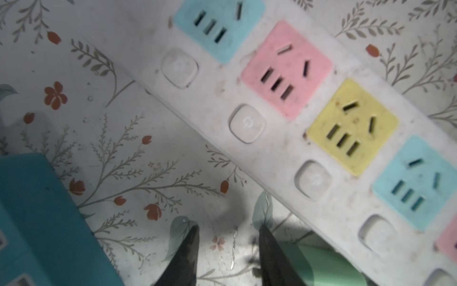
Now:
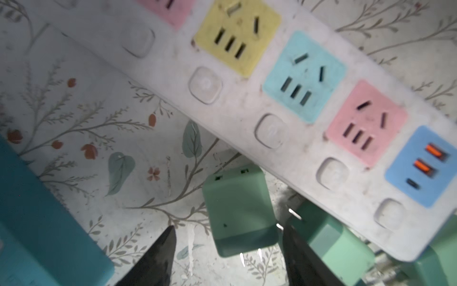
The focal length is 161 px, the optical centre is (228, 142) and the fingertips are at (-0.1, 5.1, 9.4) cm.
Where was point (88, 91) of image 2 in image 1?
[162, 150]
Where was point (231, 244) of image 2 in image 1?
out of view
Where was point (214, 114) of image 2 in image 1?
[319, 211]
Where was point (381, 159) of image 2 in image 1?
out of view
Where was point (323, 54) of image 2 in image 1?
[439, 161]
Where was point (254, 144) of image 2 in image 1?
[357, 246]
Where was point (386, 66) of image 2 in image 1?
out of view
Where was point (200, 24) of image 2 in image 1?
[314, 118]
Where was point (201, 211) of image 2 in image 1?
out of view
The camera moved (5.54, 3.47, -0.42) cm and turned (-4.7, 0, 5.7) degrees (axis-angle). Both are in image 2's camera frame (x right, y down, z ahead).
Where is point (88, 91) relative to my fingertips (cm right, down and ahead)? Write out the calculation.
In image 1: (162, 150)
Lens distortion: small
Without the rotation = (162, 150) rotated by (4.7, 0, -5.7) degrees = (163, 143)
Disparity in x = 163 - 88 = 75 px
Pixels from centre = 163 - 228 = -65 px
Depth = (focal length * move right - pixels from centre * move ahead) / disparity = (161 * 5.54 - (-65) * (-0.42)) / 75 = (891.94 - 27.3) / 75 = 864.64 / 75 = 11.5 cm
Right of the camera ≈ -10.1 cm
Down from the camera ≈ -3.4 cm
From the fingertips = (right, down, depth) - fingertips = (-10.1, -3.4, 11.5) - (-0.1, 5.1, 9.4) = (-10.0, -8.5, 2.1) cm
Between the fingers? no
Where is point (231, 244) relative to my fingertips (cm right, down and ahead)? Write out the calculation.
In image 1: out of view, so can't triangulate
Estimated depth ≈ 9.9 cm
Right of the camera ≈ 0.2 cm
Down from the camera ≈ 5.9 cm
From the fingertips = (right, down, depth) - fingertips = (0.2, 5.9, 9.9) - (-0.1, 5.1, 9.4) = (0.3, 0.8, 0.5) cm
Between the fingers? yes
